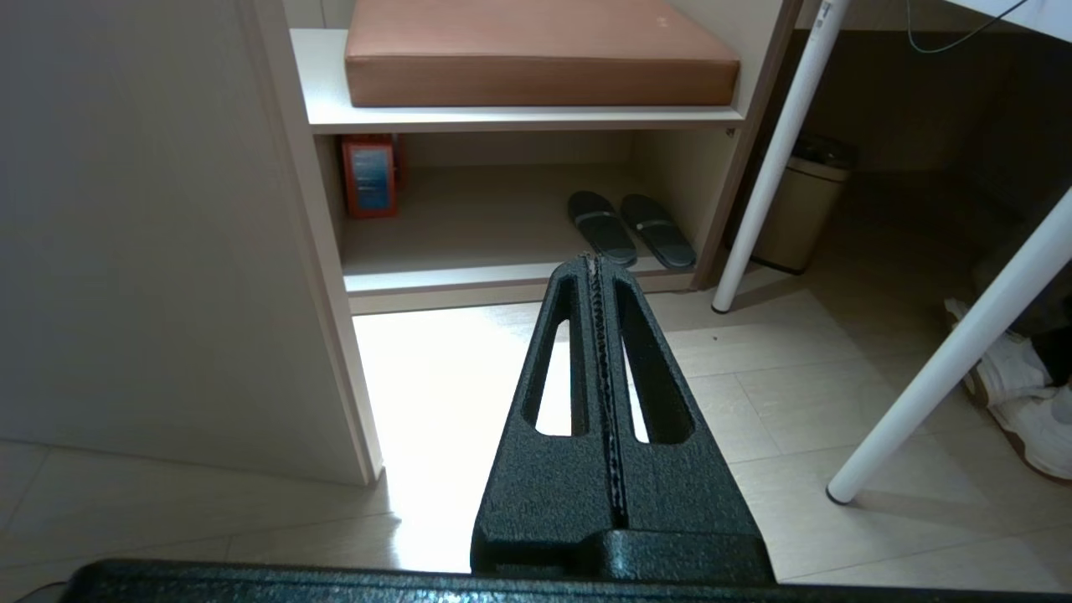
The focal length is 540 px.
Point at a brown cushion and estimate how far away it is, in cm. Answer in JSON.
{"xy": [440, 53], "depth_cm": 86.6}
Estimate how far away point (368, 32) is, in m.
0.909
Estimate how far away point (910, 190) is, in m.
1.664
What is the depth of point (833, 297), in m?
1.266
